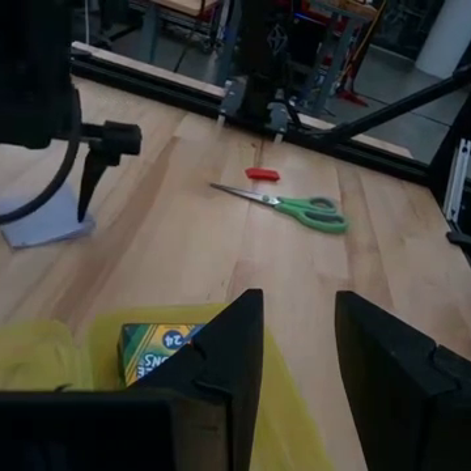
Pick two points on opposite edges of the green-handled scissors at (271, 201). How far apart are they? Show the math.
Real span ≈ 18.7 cm
Endpoints: (213, 187), (347, 220)
Span in pixels = √((347 − 213)² + (220 − 187)²) = 138 px
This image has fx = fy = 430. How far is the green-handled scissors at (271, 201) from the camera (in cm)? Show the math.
Depth = focal length × real span / span in pixels = 430 × 18.7 / 138 = 58.3 cm
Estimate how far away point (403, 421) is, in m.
0.068
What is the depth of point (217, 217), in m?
0.510
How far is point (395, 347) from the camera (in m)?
0.074
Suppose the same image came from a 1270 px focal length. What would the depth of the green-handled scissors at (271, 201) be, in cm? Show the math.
Depth = focal length × real span / span in pixels = 1270 × 18.7 / 138 = 172.1 cm
